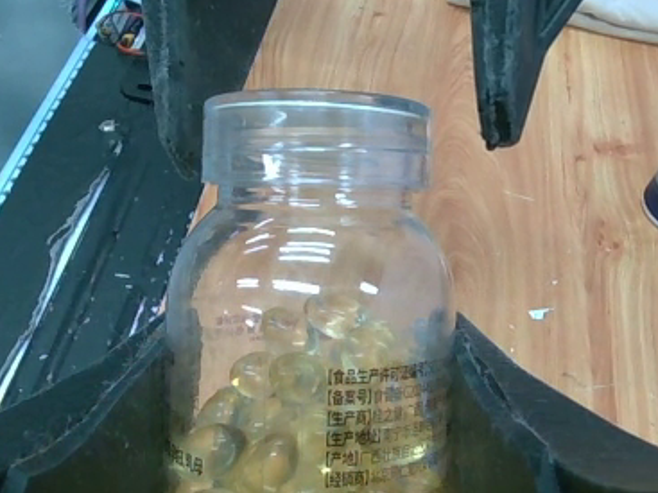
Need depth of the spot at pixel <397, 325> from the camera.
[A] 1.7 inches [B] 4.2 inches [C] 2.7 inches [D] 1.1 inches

B

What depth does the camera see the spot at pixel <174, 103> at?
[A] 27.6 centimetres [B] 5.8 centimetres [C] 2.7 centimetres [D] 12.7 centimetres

D

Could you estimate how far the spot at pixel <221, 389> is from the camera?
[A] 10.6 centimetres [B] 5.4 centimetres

A

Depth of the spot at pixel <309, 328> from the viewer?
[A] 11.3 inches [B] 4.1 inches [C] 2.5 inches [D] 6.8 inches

B

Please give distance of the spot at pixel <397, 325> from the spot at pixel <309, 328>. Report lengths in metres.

0.014 metres

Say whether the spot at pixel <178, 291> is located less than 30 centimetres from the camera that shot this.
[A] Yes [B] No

A

